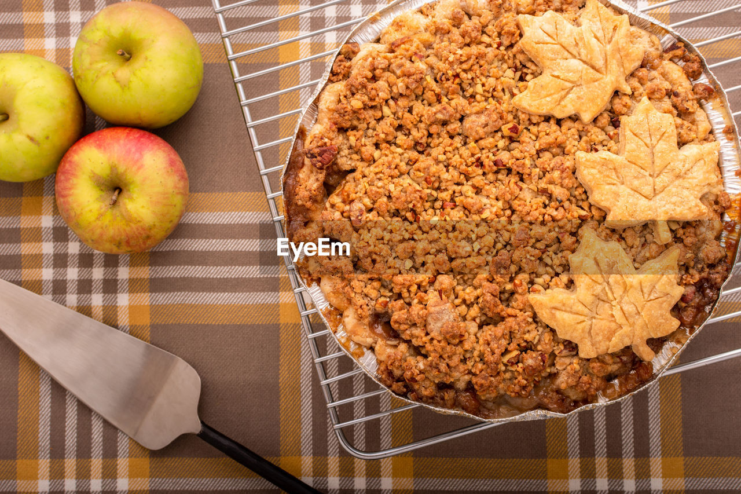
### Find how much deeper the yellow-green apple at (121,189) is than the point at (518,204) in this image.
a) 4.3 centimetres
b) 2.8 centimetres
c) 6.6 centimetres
c

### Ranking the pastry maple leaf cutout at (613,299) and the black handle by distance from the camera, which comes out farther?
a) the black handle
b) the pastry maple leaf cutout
a

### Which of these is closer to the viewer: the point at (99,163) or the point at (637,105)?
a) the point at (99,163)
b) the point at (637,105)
b

